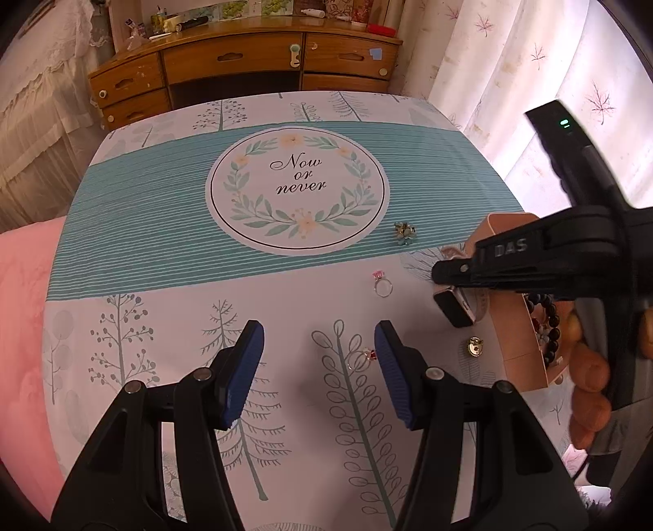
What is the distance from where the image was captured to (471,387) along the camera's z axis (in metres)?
0.068

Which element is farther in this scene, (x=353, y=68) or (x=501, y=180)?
(x=353, y=68)

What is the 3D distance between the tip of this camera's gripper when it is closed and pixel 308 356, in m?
0.061

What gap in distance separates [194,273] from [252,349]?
0.131m

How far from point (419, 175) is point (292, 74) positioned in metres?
0.729

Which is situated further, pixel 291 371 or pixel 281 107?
pixel 281 107

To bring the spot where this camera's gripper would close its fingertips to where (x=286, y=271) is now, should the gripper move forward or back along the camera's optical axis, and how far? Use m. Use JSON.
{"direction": "forward", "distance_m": 0.079}

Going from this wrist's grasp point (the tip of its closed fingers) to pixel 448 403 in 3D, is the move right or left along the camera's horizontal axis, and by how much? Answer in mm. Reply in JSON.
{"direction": "right", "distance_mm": 39}

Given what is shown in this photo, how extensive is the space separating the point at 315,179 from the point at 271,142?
0.090 metres

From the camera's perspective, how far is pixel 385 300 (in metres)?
0.204

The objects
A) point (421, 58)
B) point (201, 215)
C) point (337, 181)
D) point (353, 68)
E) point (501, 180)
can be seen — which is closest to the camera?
point (201, 215)

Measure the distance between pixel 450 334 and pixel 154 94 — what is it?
1.096m

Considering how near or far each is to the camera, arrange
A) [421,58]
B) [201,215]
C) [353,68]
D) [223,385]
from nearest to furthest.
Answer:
[223,385]
[201,215]
[421,58]
[353,68]

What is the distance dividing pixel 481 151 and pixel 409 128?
0.284 m

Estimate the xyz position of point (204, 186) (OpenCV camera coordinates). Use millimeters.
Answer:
(-128, -77, 249)

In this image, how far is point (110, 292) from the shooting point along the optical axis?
177mm

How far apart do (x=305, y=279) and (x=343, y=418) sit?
11.5 centimetres

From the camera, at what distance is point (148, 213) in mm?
226

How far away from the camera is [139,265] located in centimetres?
19.5

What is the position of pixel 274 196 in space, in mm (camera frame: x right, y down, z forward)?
(-47, -61, 249)

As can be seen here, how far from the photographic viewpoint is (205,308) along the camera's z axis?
185 millimetres

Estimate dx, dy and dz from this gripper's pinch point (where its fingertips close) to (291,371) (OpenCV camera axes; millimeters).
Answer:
(-21, 49, 38)

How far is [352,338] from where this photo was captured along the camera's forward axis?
18.6 cm

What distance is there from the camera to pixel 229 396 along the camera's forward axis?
6.9cm

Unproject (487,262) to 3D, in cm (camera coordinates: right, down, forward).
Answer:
(11.1, 0.4, 14.0)

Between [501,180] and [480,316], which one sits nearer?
[480,316]

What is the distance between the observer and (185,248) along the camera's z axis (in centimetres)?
21.0
